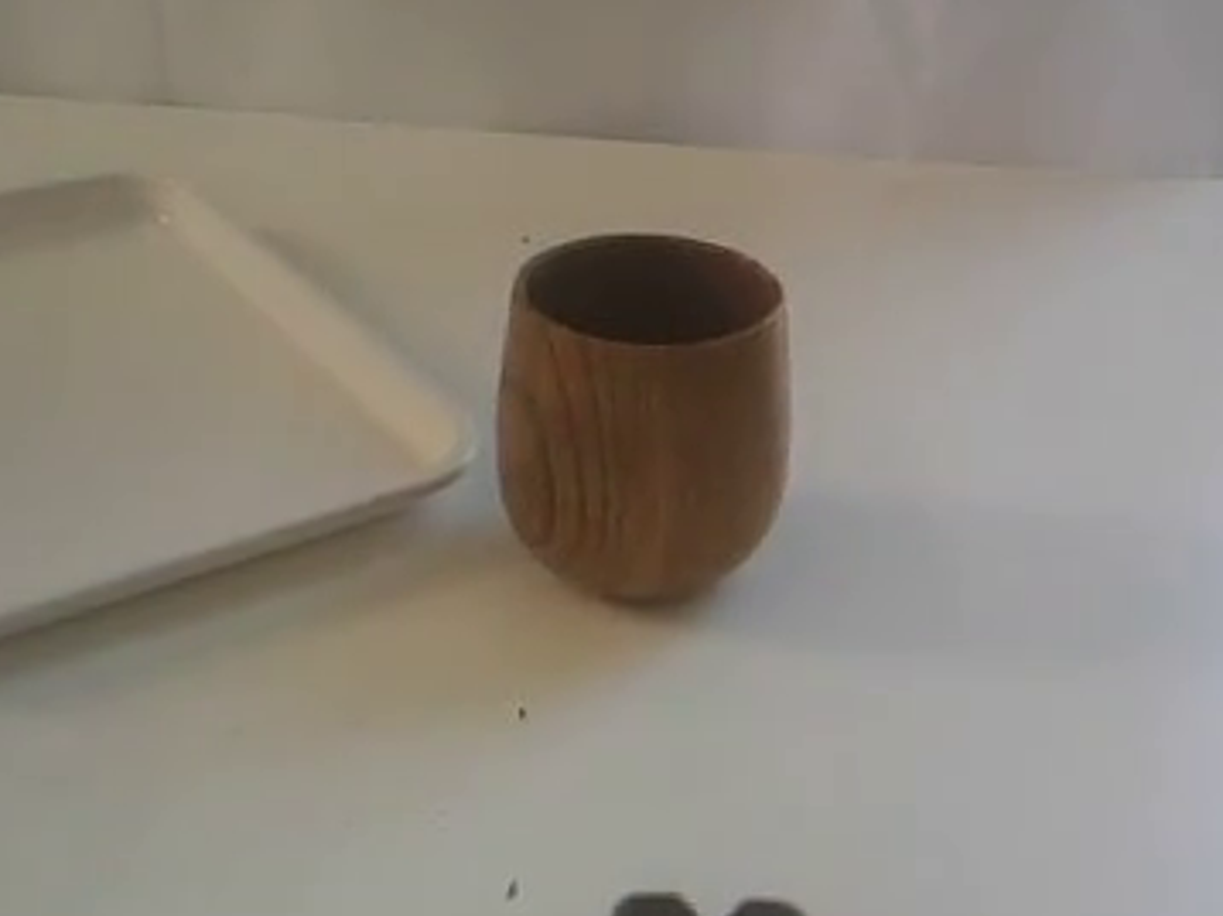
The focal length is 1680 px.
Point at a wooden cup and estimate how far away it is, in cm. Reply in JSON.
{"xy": [647, 418], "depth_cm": 39.5}
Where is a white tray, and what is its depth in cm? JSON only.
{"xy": [18, 401], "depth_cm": 50.2}
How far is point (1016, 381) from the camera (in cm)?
56.3
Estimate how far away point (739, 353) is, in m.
0.397
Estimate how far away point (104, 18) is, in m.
0.708
